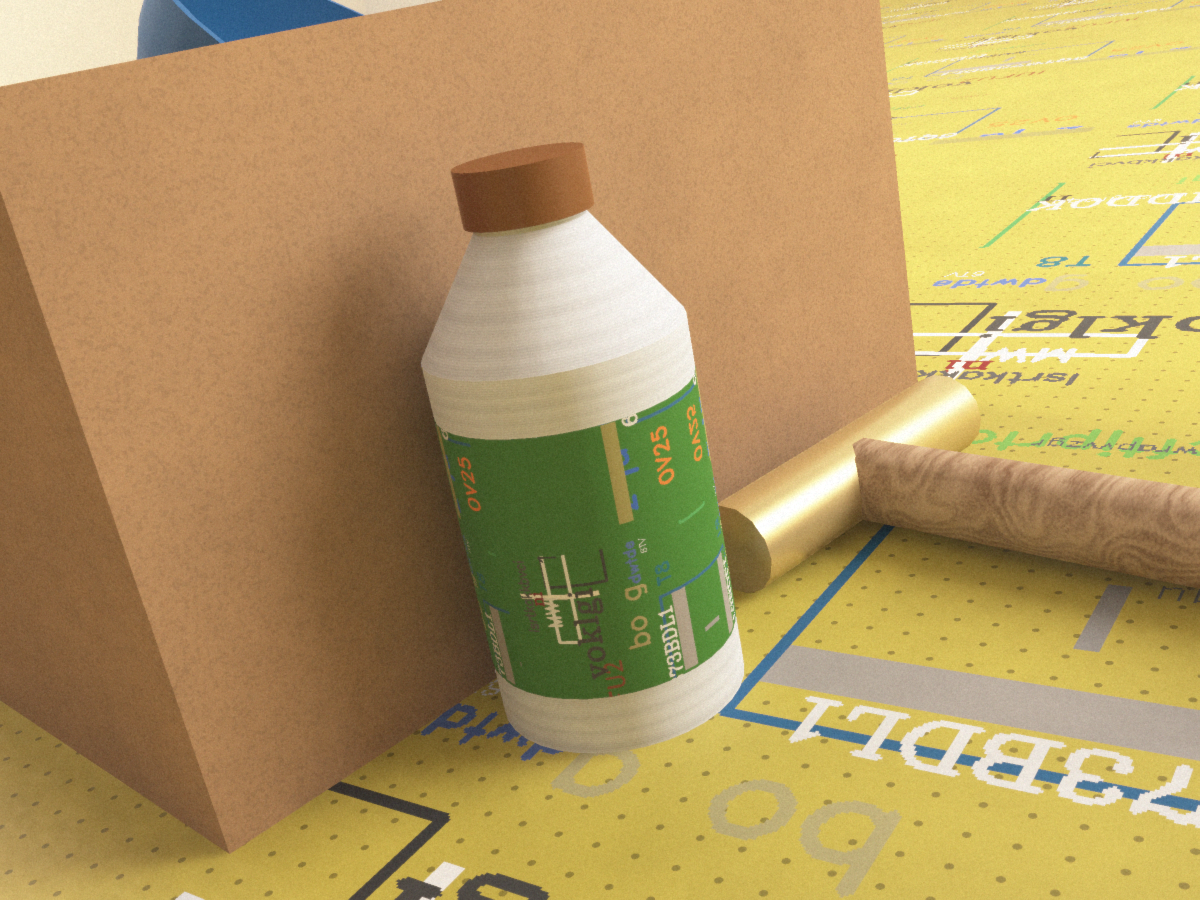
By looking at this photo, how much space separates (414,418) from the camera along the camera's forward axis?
0.313m

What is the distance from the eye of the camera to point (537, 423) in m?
0.271

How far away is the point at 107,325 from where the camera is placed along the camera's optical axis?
0.255 m

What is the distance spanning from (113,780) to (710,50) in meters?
0.260

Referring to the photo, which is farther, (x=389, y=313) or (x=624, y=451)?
(x=389, y=313)

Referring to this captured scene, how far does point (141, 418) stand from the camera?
10.34 inches

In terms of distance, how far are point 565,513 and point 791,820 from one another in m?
0.080

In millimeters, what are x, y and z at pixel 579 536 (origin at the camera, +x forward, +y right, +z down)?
(280, -4, 19)

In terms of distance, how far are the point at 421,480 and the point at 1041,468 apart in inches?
6.48

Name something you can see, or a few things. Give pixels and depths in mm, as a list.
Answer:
- hammer [954, 498]: 352 mm

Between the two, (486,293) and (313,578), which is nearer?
(486,293)

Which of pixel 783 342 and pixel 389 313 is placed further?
pixel 783 342

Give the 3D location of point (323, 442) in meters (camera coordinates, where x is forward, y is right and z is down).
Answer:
(0.295, -0.064, -0.002)

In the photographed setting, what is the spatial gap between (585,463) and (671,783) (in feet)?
0.245

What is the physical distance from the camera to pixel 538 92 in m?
0.328

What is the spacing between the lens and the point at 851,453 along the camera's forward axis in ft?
1.243

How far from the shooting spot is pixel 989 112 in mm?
1079

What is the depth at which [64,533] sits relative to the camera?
0.938 ft
